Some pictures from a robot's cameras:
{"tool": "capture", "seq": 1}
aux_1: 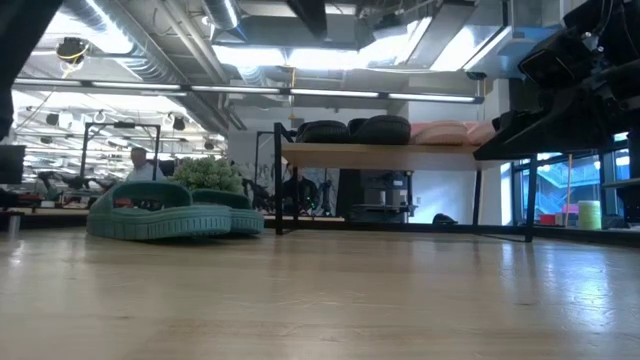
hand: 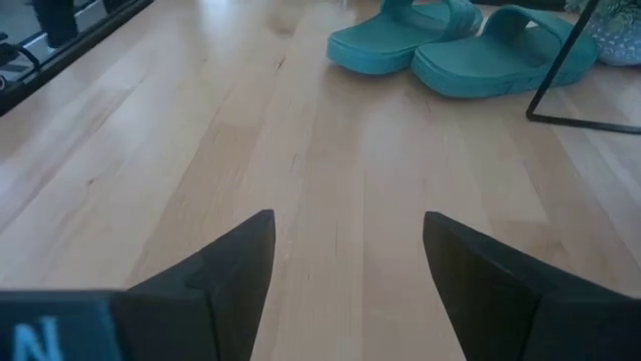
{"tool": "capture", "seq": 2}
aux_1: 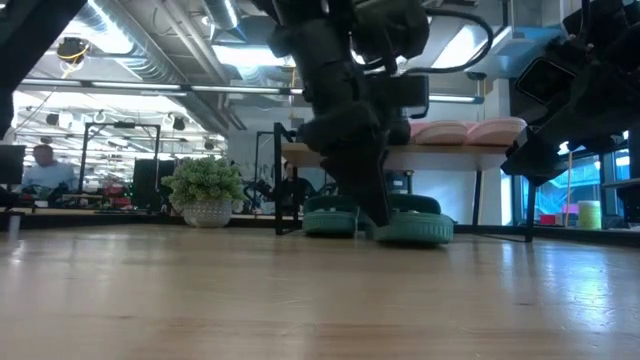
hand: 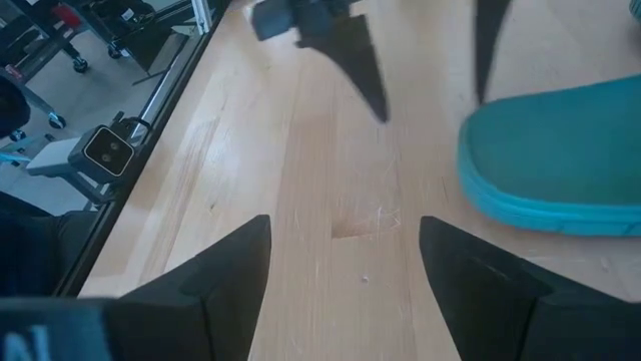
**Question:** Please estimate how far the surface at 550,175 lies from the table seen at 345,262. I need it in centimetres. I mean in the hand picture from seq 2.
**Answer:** The surface at 550,175 and the table seen at 345,262 are 12.3 centimetres apart.

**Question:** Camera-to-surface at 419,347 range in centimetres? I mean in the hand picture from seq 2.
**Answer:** The surface at 419,347 sits 16.3 centimetres from the camera.

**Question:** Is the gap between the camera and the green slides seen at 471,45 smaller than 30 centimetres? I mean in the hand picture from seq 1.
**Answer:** no

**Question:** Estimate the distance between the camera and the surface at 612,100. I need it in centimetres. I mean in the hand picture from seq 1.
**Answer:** Looking through the camera, the surface at 612,100 is about 36.7 centimetres away.

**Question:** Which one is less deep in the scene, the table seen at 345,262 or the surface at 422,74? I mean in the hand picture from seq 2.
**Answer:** The table seen at 345,262 and the surface at 422,74 differ in depth, and the closer of them is the table seen at 345,262.

